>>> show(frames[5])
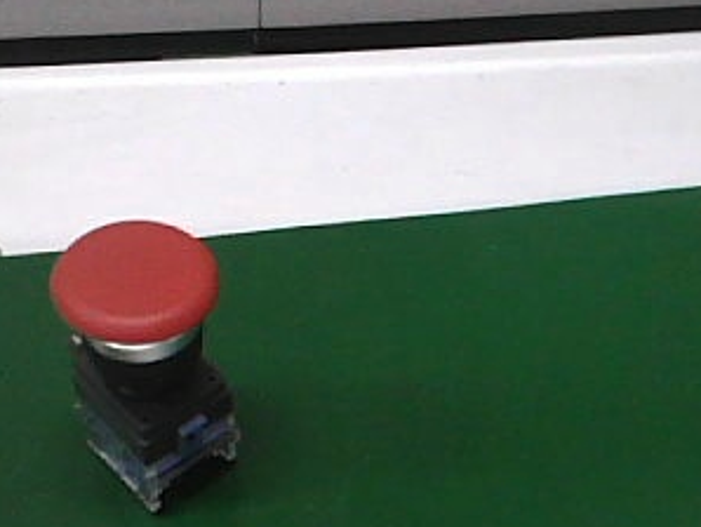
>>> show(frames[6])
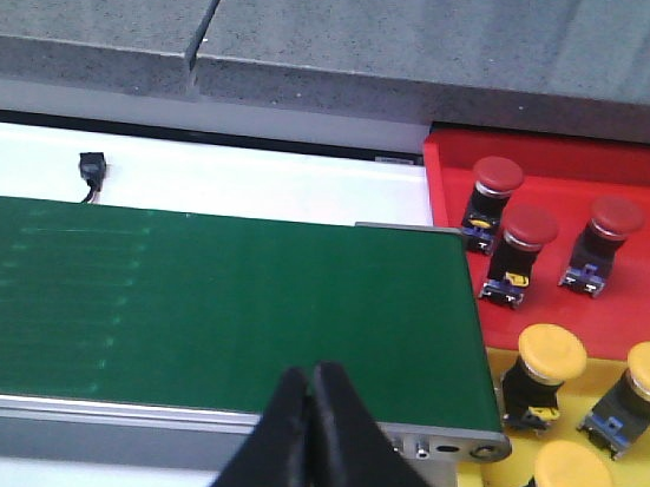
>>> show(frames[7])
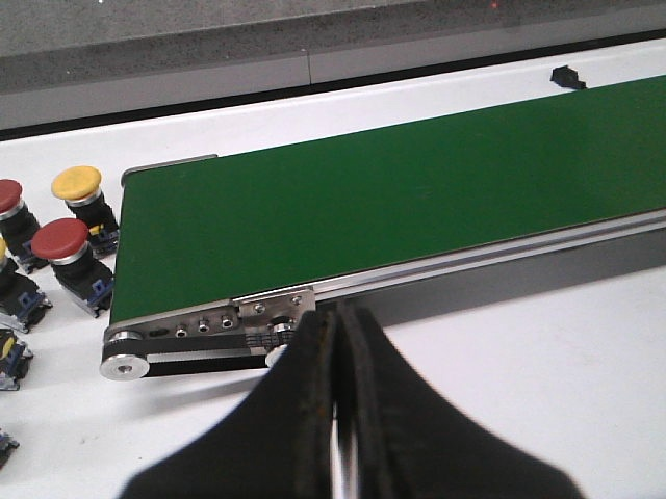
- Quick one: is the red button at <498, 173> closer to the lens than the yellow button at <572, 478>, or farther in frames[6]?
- farther
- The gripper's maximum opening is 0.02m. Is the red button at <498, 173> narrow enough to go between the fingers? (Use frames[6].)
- no
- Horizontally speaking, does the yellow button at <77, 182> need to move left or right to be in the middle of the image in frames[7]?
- right
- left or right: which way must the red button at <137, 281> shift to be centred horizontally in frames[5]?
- right
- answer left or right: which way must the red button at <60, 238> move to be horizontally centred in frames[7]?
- right
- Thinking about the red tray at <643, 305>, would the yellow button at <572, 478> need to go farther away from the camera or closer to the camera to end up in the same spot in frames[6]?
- farther
